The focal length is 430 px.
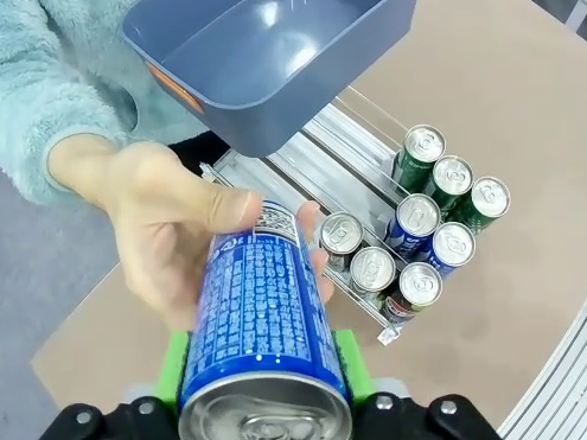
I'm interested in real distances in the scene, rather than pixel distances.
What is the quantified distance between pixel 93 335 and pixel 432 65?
72.9 cm

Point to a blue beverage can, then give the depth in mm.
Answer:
(263,311), 122 mm

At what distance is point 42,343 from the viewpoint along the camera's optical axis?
4.792ft

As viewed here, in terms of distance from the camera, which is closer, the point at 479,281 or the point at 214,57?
the point at 214,57

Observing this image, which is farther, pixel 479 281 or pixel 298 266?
pixel 479 281

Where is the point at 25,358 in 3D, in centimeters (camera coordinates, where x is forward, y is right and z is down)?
(143.9, -108.7, 57.4)

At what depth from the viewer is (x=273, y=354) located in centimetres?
10.3

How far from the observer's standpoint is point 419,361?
56.4 centimetres

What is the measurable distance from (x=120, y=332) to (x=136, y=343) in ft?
0.11

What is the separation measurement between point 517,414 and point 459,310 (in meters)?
0.28

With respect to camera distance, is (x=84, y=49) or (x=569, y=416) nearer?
(x=84, y=49)

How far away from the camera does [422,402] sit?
54.7 cm

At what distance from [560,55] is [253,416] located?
35.38 inches

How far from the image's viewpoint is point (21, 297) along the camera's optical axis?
4.996 feet

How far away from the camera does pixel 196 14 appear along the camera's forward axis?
1.417 ft

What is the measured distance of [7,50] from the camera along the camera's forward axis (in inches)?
13.12

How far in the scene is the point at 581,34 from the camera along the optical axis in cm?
179.0

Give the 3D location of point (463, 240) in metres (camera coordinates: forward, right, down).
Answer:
(0.466, 0.196, 0.023)
